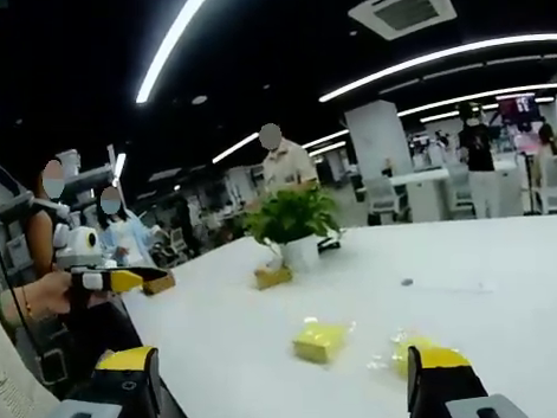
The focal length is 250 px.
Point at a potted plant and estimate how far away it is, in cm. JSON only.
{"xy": [292, 218], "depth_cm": 88.1}
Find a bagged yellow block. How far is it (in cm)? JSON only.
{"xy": [318, 342], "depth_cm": 44.6}
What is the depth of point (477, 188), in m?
2.109
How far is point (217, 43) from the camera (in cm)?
215.7
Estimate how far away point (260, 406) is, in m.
0.365
